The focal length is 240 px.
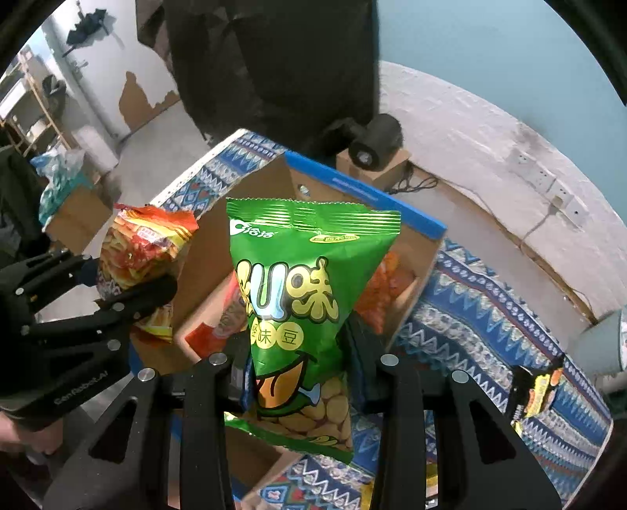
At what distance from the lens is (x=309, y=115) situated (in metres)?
0.605

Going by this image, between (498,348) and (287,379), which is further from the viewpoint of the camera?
(498,348)

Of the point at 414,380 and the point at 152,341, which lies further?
the point at 152,341

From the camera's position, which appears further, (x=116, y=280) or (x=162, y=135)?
(x=162, y=135)

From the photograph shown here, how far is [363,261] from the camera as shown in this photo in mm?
88

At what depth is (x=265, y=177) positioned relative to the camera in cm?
30.1

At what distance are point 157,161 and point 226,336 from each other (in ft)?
4.868

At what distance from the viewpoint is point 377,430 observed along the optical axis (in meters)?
0.202

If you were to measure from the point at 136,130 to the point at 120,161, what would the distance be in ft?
1.590

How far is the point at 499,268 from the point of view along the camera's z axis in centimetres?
63.0

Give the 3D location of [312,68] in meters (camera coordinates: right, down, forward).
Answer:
(0.023, -0.472, 0.486)

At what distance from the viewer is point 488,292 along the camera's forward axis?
24.6 centimetres

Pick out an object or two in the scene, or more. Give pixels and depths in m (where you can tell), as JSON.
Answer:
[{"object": "black-and-orange snack packet", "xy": [537, 388]}, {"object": "box", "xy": [364, 192], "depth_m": 0.256}, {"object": "green bean snack bag", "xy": [297, 297], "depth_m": 0.080}]

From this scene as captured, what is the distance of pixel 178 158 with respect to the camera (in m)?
1.220

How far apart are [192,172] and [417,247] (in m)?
0.458

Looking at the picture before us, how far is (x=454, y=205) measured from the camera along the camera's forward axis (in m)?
0.770

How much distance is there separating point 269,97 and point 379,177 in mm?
436

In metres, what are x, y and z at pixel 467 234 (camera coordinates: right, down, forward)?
(0.577, -0.068, 0.711)
